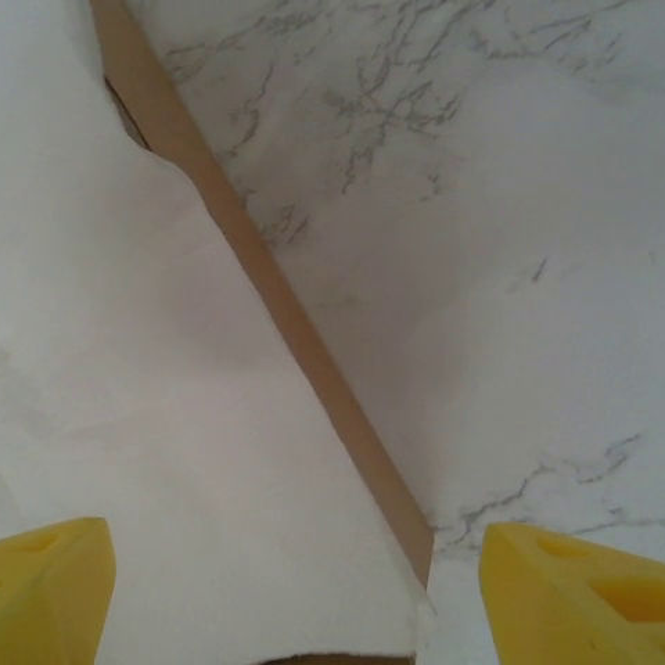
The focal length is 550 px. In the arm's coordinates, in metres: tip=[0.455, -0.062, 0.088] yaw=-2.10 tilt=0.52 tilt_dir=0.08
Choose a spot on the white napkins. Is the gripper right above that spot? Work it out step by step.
White napkins: pixel (57, 345)
Going straight down, the gripper lands at: (316, 519)
Gap right in the image ≈ -0.070 m
Gap up in the image ≈ 0.032 m
Image right, in the arm's axes = (cos(yaw), sin(yaw)) = (cos(-2.10), sin(-2.10)) = (-0.505, -0.863)
Image up, in the arm's axes = (-sin(yaw), cos(yaw)) = (0.863, -0.505)
Move = gap right × image right + gap up × image up = -0.070 × (-0.505, -0.863) + 0.032 × (0.863, -0.505) = (0.063, 0.044) m
Goal = tip + move = (0.455, -0.062) + (0.063, 0.044) = (0.518, -0.018) m
Length of the move = √(0.063² + 0.044²) = 0.077 m
Lined up (within 0.02 m)? 0.077 ≥ 0.02, so no
